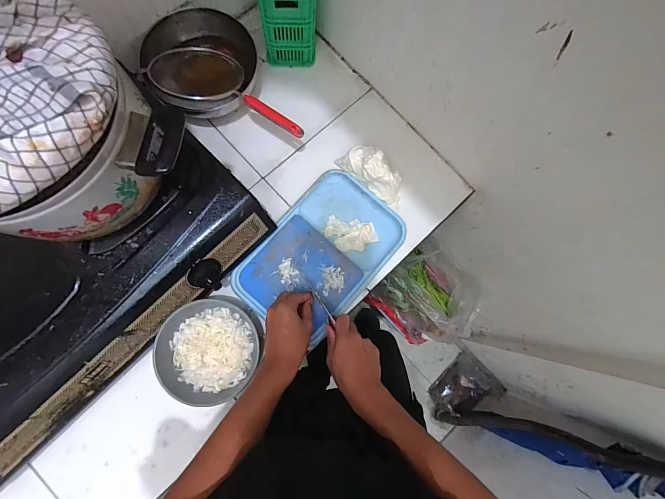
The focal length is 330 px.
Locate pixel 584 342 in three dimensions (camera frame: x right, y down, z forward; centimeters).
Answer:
(56.2, 20.7, 73.7)

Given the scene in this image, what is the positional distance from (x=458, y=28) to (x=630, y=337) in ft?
2.103

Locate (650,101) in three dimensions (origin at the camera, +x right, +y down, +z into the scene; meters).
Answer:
(0.322, -0.150, 0.334)

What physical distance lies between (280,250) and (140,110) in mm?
297

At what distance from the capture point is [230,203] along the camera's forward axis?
1.683 feet

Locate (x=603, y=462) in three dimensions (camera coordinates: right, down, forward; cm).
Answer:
(62.6, 49.3, 76.4)

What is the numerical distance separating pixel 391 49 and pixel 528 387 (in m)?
1.065

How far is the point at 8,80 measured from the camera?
0.265 metres

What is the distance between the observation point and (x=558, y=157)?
46.7 cm

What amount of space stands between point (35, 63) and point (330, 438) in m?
0.484

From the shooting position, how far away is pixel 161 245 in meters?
0.488

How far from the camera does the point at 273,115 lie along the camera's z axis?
0.557m

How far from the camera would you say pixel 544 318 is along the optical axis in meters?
0.829

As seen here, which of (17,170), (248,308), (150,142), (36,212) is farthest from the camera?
(248,308)

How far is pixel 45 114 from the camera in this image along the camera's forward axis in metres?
0.265

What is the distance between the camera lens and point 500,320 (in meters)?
0.987

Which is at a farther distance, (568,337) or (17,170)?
(568,337)

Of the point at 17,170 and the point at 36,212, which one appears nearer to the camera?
the point at 17,170

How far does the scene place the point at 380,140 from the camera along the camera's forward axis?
0.661 meters

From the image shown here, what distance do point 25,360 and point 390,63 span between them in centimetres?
72.7

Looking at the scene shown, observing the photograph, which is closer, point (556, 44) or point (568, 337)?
point (556, 44)

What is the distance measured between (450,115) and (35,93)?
54.9 cm

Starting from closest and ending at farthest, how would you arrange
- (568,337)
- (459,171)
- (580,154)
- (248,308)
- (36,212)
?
(36,212)
(580,154)
(248,308)
(459,171)
(568,337)
